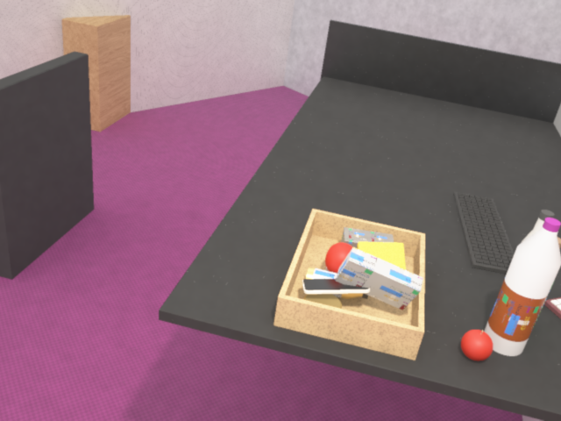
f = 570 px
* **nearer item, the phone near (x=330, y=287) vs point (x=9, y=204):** the phone near (x=330, y=287)
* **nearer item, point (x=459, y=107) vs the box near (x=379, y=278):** the box near (x=379, y=278)
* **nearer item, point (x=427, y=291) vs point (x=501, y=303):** point (x=501, y=303)
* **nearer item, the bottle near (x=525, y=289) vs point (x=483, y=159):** the bottle near (x=525, y=289)
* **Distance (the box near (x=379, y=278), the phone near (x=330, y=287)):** 0.11 m
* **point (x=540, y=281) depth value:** 1.11 m
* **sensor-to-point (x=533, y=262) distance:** 1.09 m
